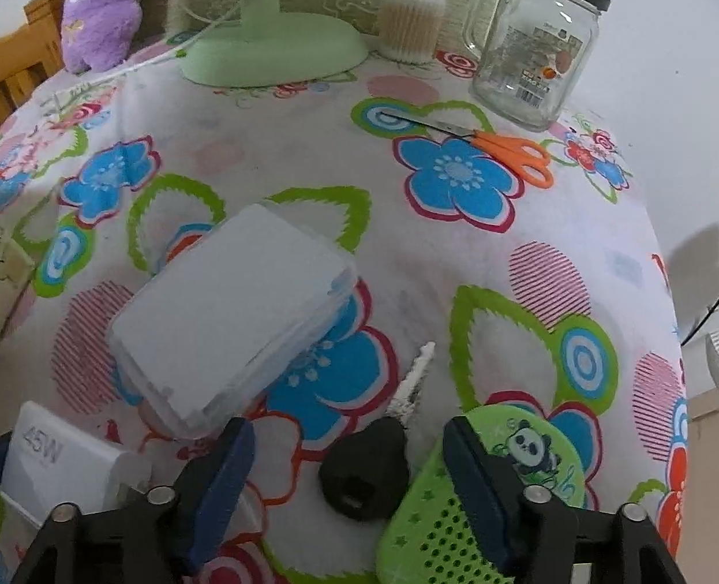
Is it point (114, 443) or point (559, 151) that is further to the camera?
point (559, 151)

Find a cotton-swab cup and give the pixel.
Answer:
(408, 25)

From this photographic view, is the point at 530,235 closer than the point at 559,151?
Yes

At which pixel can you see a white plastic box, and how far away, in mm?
[234, 337], 107 mm

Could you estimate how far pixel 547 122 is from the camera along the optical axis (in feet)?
0.79

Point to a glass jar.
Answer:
(535, 54)

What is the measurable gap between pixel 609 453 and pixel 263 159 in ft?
0.79

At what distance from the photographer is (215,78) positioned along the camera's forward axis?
23.9cm

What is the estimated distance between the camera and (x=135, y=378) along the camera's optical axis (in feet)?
0.33

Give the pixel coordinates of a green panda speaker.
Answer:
(465, 539)

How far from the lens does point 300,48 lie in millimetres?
248

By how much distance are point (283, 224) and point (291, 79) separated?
0.603 ft

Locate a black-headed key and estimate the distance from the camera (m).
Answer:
(367,475), 0.110 m

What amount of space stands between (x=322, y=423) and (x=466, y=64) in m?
0.37

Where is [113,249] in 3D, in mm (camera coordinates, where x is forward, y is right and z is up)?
(152, -127, 26)

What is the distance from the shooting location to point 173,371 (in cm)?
9.9

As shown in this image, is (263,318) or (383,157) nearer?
(263,318)

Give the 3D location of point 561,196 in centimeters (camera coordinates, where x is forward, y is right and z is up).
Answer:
(20.9, 13.7, 6.9)

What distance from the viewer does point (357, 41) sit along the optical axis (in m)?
0.27

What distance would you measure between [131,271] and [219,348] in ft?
0.28

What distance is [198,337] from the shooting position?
10.5 centimetres

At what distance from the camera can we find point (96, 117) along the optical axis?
220mm
